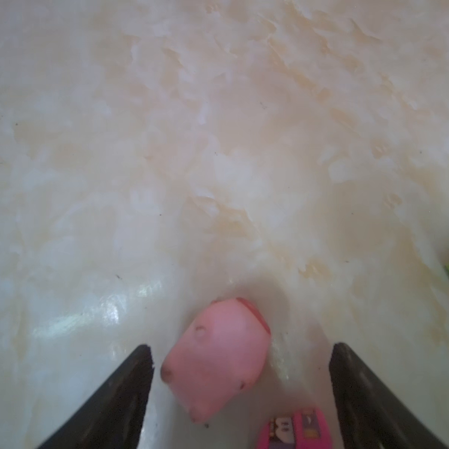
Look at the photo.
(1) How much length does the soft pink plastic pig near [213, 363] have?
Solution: It's 4.2 cm long.
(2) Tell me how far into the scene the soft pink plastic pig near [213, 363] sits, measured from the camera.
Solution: It's 9.2 cm away.
